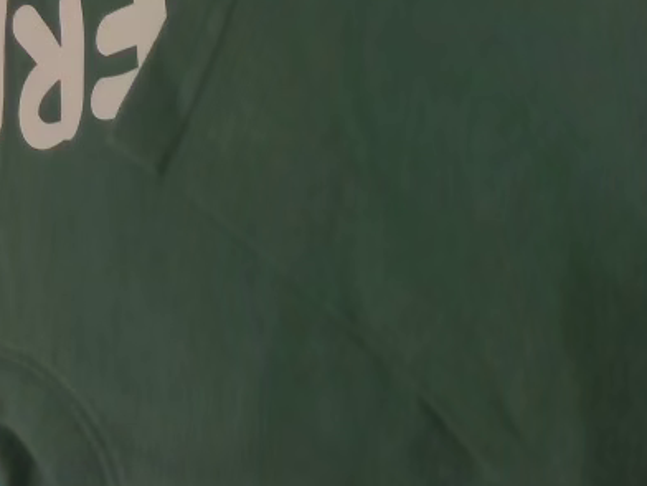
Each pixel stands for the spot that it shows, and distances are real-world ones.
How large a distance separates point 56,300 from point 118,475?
0.060 m

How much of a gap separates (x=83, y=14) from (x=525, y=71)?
0.159m

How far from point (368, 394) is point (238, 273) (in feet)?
0.175

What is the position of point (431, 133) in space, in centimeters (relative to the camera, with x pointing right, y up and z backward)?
(2.5, 2.6, -23.5)

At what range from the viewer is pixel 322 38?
25.9 cm

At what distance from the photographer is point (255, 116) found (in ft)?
0.890

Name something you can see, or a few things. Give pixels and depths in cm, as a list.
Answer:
- navy green shirt (405, 356): 23.5 cm
- folded-in sleeve (469, 106): 22.9 cm
- ribbed collar (75, 470): 30.2 cm

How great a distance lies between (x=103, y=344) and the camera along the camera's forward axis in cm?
30.1

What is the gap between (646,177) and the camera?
0.662 feet

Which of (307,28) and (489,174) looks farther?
(307,28)

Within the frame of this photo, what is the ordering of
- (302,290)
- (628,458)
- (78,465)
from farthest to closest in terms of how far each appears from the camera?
1. (78,465)
2. (302,290)
3. (628,458)

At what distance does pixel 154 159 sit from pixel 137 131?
0.038 feet

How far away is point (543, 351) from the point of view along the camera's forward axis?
21.3 centimetres

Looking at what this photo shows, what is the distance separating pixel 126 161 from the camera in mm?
303

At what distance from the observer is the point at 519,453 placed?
0.702ft

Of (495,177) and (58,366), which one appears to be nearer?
(495,177)

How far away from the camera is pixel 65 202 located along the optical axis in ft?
1.047

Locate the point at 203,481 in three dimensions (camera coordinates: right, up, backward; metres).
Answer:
(-0.032, -0.064, -0.271)
